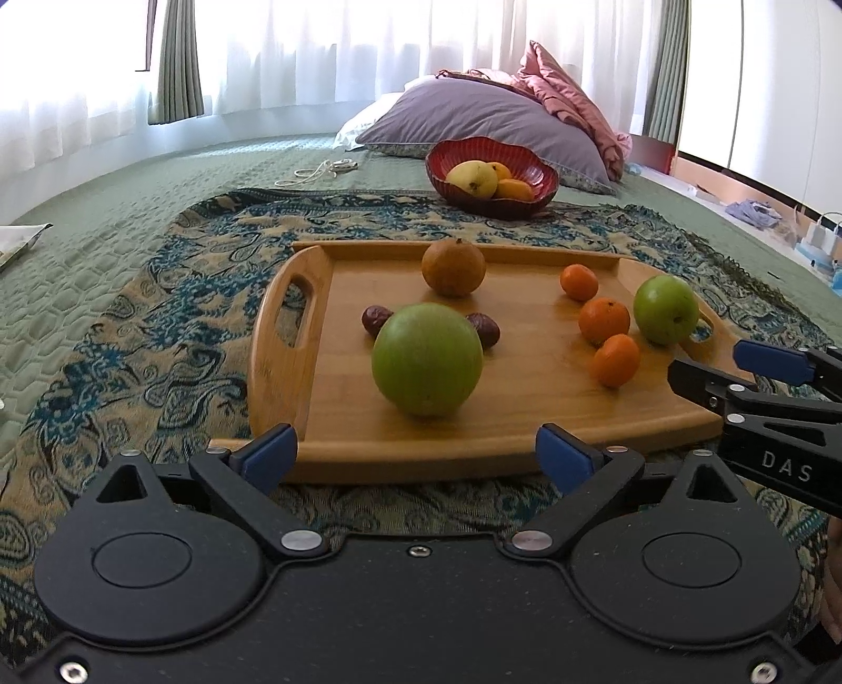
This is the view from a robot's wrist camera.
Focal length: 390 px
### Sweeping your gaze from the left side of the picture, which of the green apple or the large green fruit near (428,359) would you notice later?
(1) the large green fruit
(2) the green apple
2

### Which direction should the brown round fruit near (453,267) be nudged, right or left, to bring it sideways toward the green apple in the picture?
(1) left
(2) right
2

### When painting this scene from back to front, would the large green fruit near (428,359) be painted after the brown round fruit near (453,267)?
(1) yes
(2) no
1

